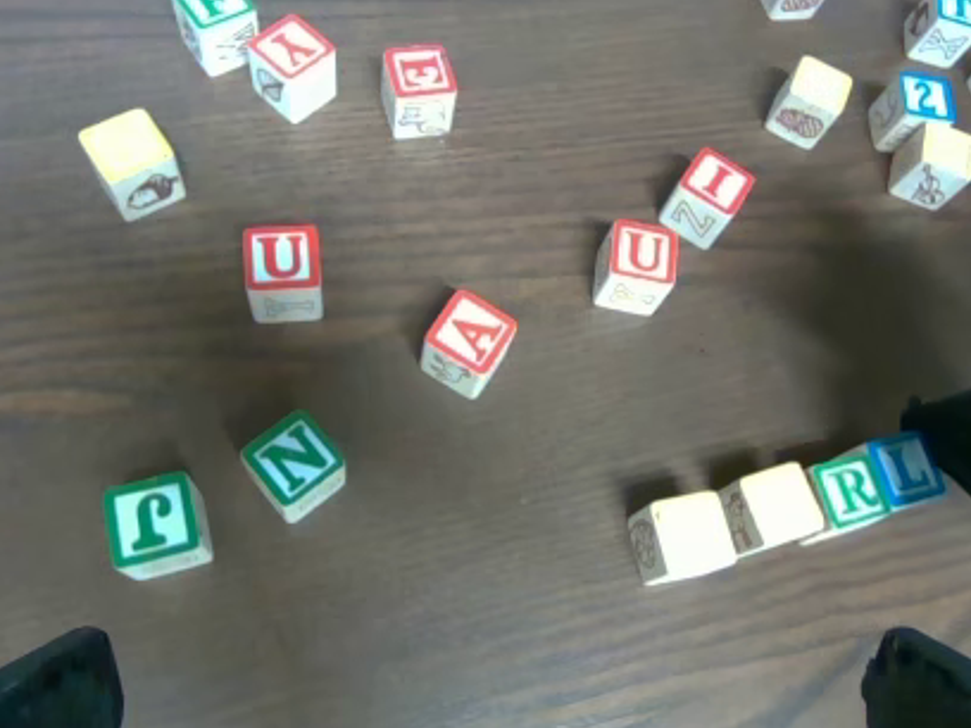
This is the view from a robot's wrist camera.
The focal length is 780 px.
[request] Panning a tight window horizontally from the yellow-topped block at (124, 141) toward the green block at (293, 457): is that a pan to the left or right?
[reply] right
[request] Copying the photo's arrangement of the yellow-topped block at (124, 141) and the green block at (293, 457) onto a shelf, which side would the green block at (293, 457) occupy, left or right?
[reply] right
